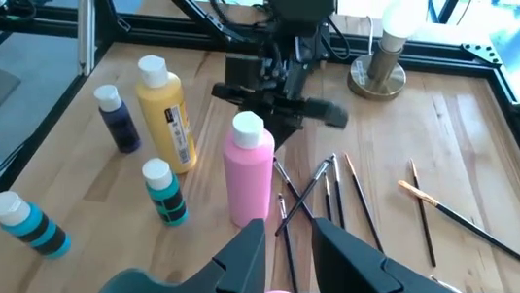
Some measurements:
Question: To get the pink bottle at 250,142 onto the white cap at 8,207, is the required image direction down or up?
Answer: down

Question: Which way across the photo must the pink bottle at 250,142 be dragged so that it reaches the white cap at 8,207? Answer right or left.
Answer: left

